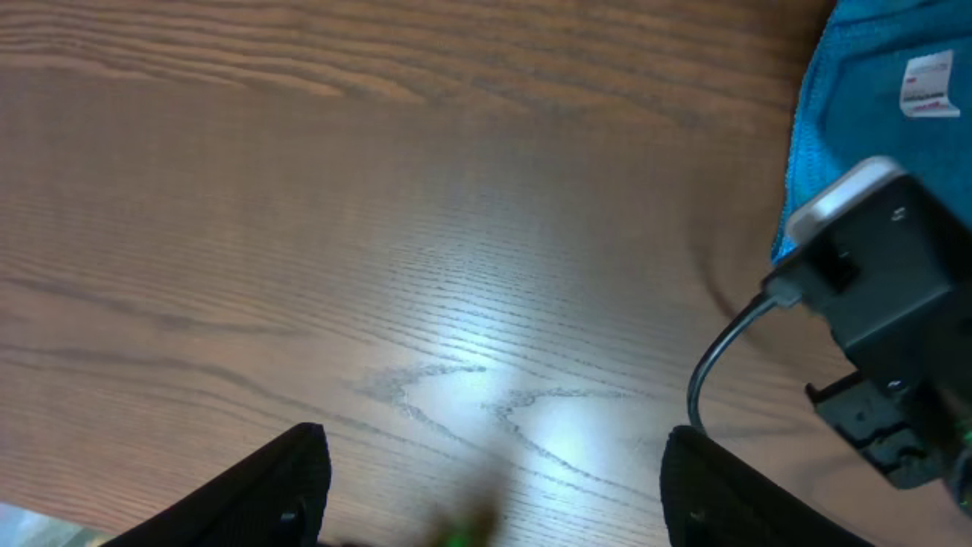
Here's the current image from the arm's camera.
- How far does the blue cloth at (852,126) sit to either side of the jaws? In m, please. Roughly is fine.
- From here, 0.20 metres right.
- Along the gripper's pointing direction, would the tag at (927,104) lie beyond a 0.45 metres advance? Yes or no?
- No.
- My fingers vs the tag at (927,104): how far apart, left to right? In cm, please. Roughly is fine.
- Approximately 23 centimetres right.
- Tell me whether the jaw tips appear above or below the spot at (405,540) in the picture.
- In the picture, the jaw tips are above the spot at (405,540).
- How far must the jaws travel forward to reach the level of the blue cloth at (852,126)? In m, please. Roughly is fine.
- About 0.21 metres.
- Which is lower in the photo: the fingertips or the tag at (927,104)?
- In the photo, the fingertips appear lower than the tag at (927,104).
